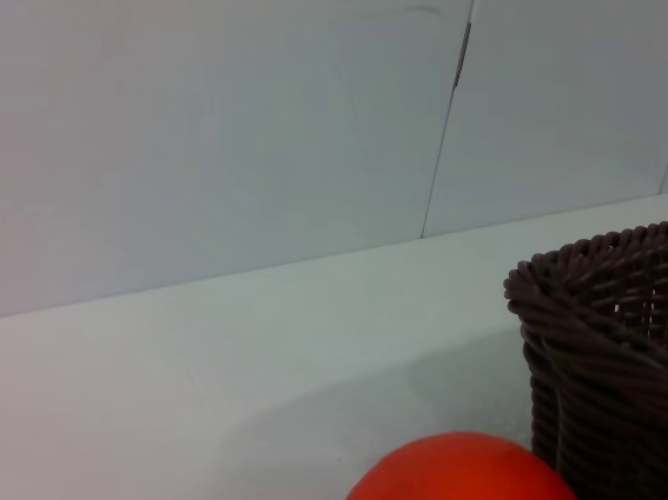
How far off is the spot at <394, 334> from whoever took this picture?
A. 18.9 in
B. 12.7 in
A. 18.9 in
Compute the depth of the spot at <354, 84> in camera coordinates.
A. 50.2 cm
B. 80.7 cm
A. 50.2 cm
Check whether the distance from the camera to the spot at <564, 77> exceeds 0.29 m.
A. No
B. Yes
B. Yes
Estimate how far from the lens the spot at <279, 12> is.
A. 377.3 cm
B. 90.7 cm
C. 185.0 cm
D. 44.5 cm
D. 44.5 cm
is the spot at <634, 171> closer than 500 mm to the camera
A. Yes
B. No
B. No
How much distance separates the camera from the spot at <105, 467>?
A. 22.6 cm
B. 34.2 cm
B. 34.2 cm
